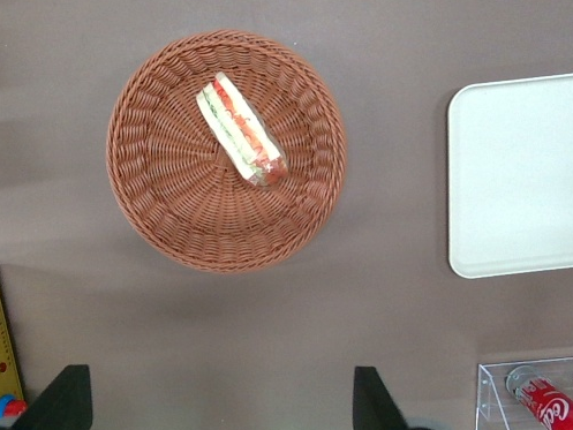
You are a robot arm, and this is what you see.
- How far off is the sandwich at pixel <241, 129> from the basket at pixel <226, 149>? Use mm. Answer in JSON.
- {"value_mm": 28}
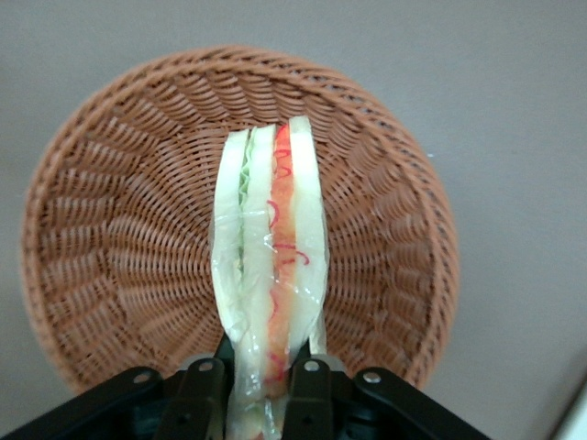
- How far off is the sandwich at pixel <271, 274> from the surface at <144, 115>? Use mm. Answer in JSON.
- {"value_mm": 160}
